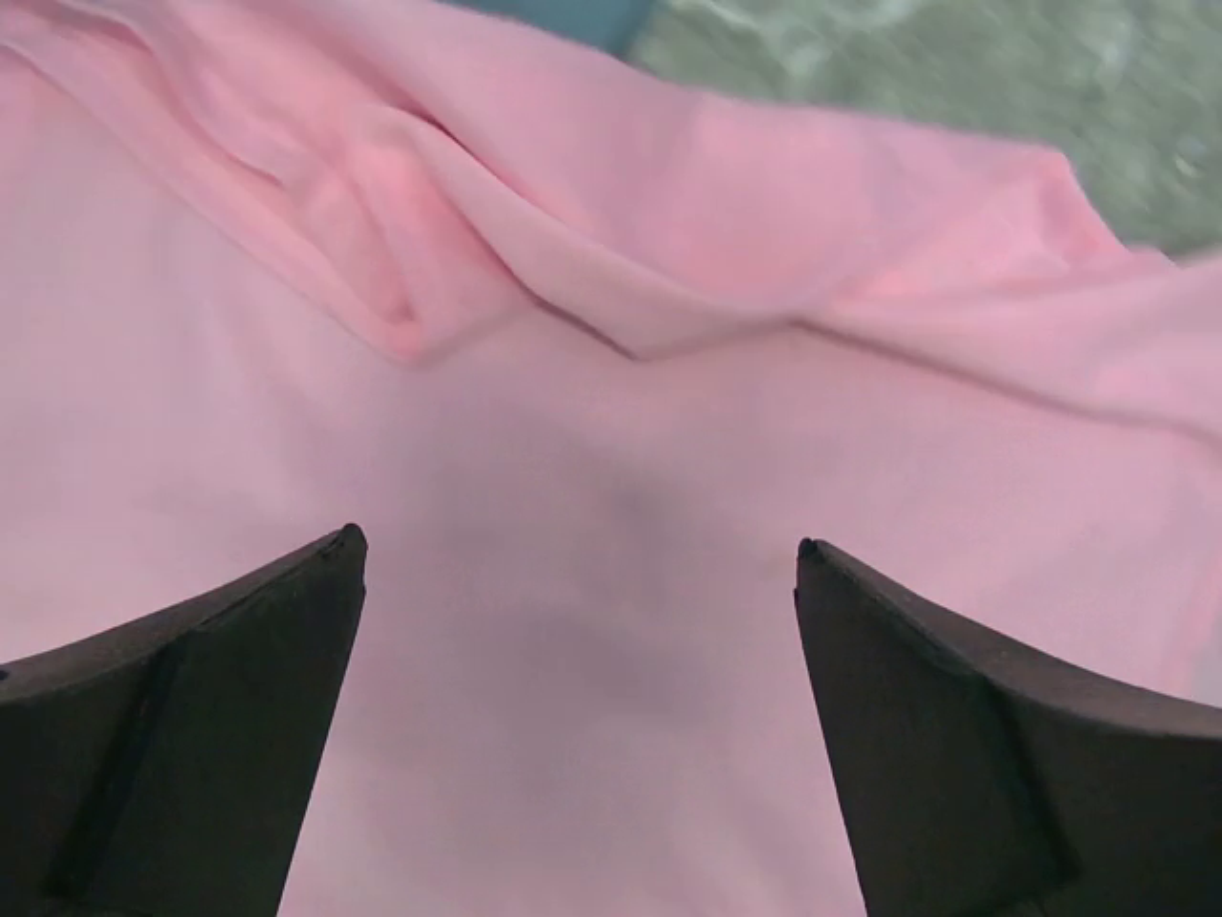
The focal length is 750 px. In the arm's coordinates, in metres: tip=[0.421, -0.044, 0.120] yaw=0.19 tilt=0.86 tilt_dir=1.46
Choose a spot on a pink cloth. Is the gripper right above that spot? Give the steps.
Pink cloth: pixel (860, 333)
Going straight down, the gripper lands at: (490, 494)
Error right in the picture ≈ 0.140 m
Error up in the picture ≈ 0.059 m
Picture right, in the arm's axes = (cos(yaw), sin(yaw)) = (cos(0.19), sin(0.19)) = (0.982, 0.189)
Picture up, in the arm's axes = (-sin(yaw), cos(yaw)) = (-0.189, 0.982)
Move = error right × picture right + error up × picture up = 0.140 × (0.982, 0.189) + 0.059 × (-0.189, 0.982) = (0.126, 0.084) m
Target = tip + move = (0.421, -0.044) + (0.126, 0.084) = (0.547, 0.040) m
Length of the move = √(0.126² + 0.084²) = 0.151 m
Lined up (within 0.02 m)? 0.151 ≥ 0.02, so no
